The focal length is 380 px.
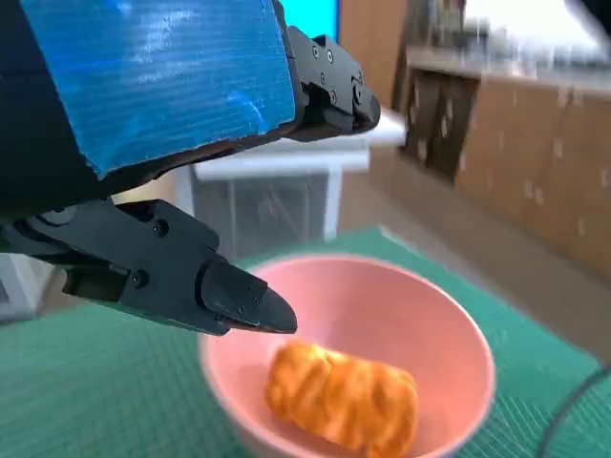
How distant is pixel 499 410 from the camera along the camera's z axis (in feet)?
1.083

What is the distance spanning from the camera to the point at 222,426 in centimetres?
29.7

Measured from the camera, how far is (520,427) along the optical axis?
31.6 centimetres

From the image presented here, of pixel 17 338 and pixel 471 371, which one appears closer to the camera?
pixel 471 371

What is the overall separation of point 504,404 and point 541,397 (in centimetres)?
4.1

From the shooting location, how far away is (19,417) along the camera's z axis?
29.1 centimetres

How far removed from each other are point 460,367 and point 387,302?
0.282 ft

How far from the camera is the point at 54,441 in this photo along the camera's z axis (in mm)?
275

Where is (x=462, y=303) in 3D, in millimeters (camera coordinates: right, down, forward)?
(202, 92, 475)

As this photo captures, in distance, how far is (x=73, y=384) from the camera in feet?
1.056

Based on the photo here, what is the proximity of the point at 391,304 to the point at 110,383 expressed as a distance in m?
0.256

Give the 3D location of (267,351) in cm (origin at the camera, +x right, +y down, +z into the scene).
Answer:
(-2.9, 9.4, 29.3)

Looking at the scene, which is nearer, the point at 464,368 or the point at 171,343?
the point at 464,368

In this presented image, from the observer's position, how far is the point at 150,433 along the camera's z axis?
0.940 ft

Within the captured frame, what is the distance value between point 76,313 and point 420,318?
0.358 m

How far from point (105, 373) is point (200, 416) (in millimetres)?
102

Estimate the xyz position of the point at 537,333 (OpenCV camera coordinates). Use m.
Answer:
(0.270, 0.119, 0.430)

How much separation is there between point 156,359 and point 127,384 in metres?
0.034

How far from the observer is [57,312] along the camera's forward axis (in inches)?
15.58

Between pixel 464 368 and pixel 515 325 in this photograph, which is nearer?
pixel 464 368

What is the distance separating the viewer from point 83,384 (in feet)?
1.058
